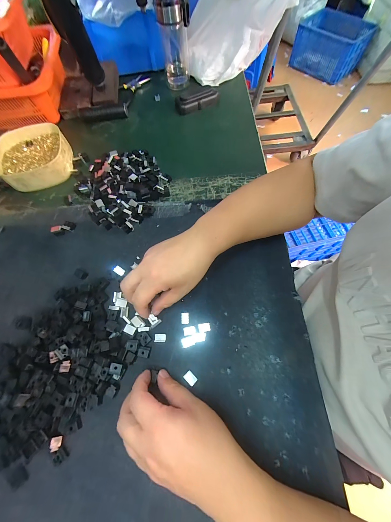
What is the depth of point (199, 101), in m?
0.483
